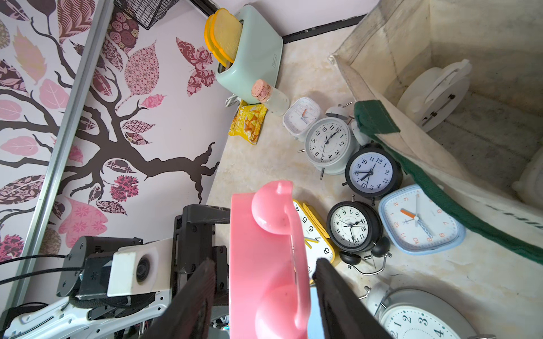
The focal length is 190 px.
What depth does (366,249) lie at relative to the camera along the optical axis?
320 millimetres

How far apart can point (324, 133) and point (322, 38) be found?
303mm

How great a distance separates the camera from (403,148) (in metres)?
0.173

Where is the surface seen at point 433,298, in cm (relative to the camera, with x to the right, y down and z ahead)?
(24.3, 18.2, 27.4)

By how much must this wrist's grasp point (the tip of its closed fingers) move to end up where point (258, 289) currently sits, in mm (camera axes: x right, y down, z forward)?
(-4, 18, 14)

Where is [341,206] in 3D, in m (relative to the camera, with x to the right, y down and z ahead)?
(0.143, 0.075, 0.356)

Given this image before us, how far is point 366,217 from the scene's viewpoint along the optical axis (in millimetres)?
323

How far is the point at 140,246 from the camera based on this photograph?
0.576 feet

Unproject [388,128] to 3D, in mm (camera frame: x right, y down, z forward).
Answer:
(121, -31, 186)

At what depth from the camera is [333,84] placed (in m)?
0.489

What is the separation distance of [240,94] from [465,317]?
62.6cm

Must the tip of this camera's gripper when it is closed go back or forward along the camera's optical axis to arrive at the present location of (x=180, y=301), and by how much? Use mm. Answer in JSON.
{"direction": "back", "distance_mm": 27}

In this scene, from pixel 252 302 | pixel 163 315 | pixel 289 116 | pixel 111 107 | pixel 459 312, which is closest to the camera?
pixel 163 315

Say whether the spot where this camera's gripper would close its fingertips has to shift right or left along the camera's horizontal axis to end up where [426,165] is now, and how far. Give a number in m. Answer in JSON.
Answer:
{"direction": "right", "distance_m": 0.127}

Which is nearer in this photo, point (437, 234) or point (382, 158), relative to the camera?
point (437, 234)

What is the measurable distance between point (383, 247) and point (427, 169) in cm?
20.8

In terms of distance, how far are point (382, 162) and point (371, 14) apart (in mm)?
221

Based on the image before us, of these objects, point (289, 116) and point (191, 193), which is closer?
point (289, 116)

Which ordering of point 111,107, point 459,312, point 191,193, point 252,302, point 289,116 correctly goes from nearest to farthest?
point 252,302 → point 459,312 → point 289,116 → point 111,107 → point 191,193

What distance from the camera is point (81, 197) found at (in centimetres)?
56.2

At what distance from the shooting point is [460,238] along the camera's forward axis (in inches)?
9.99

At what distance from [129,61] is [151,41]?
8.9 cm

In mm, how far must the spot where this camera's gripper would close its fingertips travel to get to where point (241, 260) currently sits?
25

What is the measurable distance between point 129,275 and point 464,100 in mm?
493

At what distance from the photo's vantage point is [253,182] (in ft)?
1.977

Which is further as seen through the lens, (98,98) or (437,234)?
(98,98)

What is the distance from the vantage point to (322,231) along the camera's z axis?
1.244 ft
